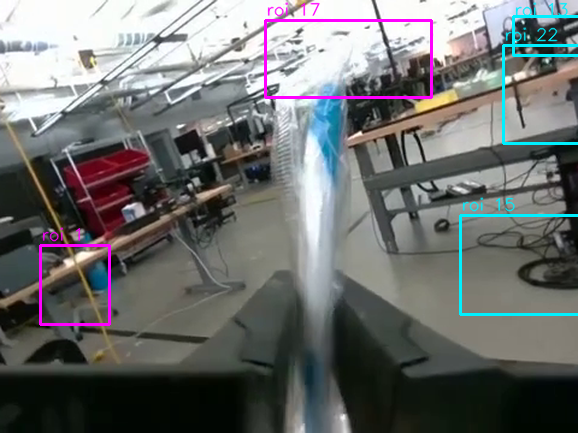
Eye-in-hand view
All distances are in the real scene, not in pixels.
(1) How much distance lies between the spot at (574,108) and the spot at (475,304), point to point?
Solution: Roughly 1.09 meters in a straight line.
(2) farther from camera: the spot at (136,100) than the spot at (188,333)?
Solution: yep
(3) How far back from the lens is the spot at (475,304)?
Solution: It's roughly 1.80 meters from the lens.
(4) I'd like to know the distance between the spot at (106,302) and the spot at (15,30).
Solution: Close to 2.82 meters.
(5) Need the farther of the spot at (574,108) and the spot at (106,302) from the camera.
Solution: The spot at (106,302), I'd say.
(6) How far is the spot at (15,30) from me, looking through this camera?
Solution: I'd say 3.62 meters.
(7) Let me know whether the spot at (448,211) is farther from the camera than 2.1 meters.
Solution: yep
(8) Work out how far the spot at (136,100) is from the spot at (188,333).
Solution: 3.86 meters
